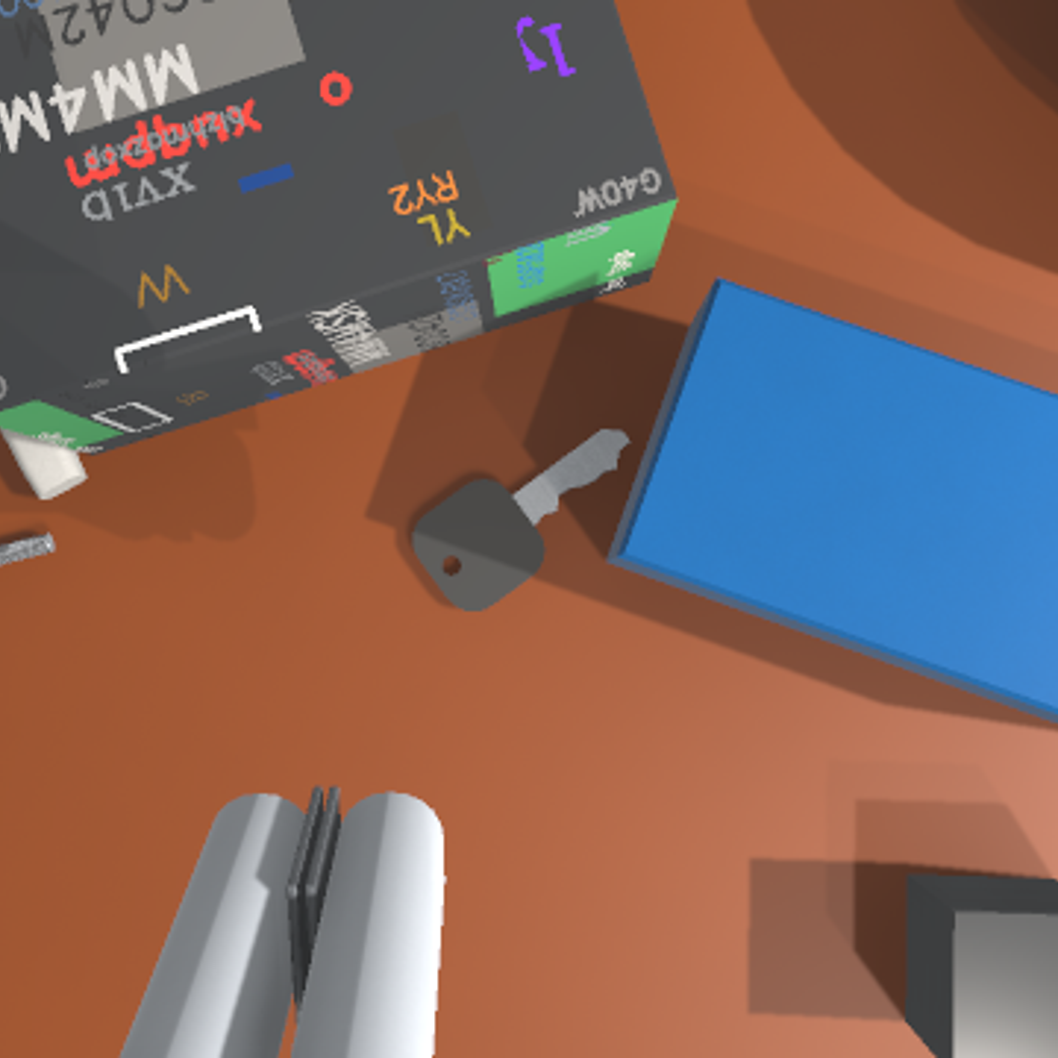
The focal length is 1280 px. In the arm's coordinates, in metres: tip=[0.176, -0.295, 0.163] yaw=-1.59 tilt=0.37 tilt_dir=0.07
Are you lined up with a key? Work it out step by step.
Key: pixel (504, 527)
Going straight down, the gripper lands at: (408, 756)
Gap right in the image ~ 0.019 m
Gap up in the image ~ 0.046 m
Image right, in the arm's axes = (cos(yaw), sin(yaw)) = (cos(-1.59), sin(-1.59)) = (-0.019, -1.000)
Image up, in the arm's axes = (-sin(yaw), cos(yaw)) = (1.000, -0.019)
Move = gap right * image right + gap up * image up = 0.019 * (-0.019, -1.000) + 0.046 * (1.000, -0.019) = (0.046, -0.020) m
Target = tip + move = (0.176, -0.295) + (0.046, -0.020) = (0.222, -0.315) m
Length of the move = sqrt(0.046**2 + (-0.020)**2) = 0.050 m
Lined up (within 0.02 m)? 0.050 >= 0.02, so no
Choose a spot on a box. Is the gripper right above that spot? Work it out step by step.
Box: pixel (254, 189)
Going straight down, the gripper lands at: (408, 756)
Gap right in the image ~ -0.019 m
Gap up in the image ~ 0.099 m
Image right, in the arm's axes = (cos(yaw), sin(yaw)) = (cos(-1.59), sin(-1.59)) = (-0.019, -1.000)
Image up, in the arm's axes = (-sin(yaw), cos(yaw)) = (1.000, -0.019)
Move = gap right * image right + gap up * image up = -0.019 * (-0.019, -1.000) + 0.099 * (1.000, -0.019) = (0.099, 0.017) m
Target = tip + move = (0.176, -0.295) + (0.099, 0.017) = (0.275, -0.278) m
Length of the move = sqrt(0.099**2 + 0.017**2) = 0.100 m
Lined up (within 0.02 m)? 0.100 >= 0.02, so no
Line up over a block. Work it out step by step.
Block: pixel (950, 521)
Going straight down, the gripper lands at: (408, 756)
Gap right in the image ~ 0.096 m
Gap up in the image ~ 0.045 m
Image right, in the arm's axes = (cos(yaw), sin(yaw)) = (cos(-1.59), sin(-1.59)) = (-0.019, -1.000)
Image up, in the arm's axes = (-sin(yaw), cos(yaw)) = (1.000, -0.019)
Move = gap right * image right + gap up * image up = 0.096 * (-0.019, -1.000) + 0.045 * (1.000, -0.019) = (0.043, -0.097) m
Target = tip + move = (0.176, -0.295) + (0.043, -0.097) = (0.219, -0.392) m
Length of the move = sqrt(0.043**2 + (-0.097)**2) = 0.106 m
Lined up before the move (within 0.02 m)? 0.106 >= 0.02, so no
